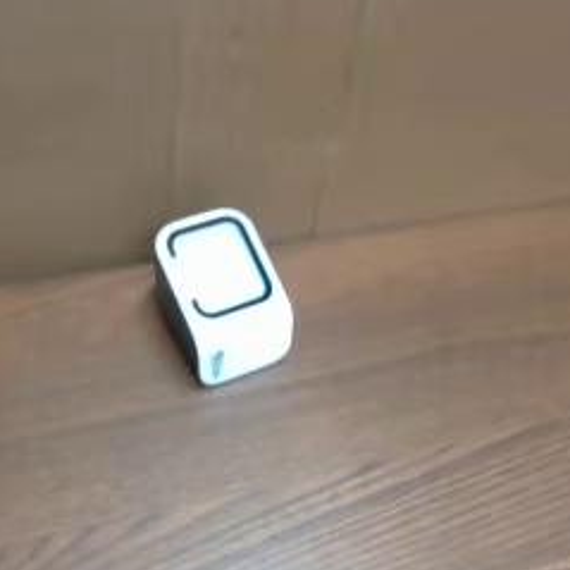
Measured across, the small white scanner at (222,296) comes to 10 cm.
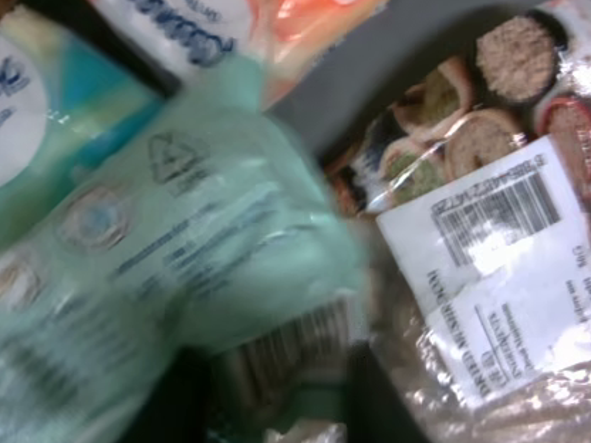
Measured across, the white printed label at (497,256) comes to 4 cm.
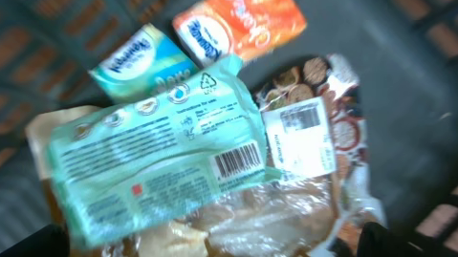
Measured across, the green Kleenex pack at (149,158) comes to 7 cm.
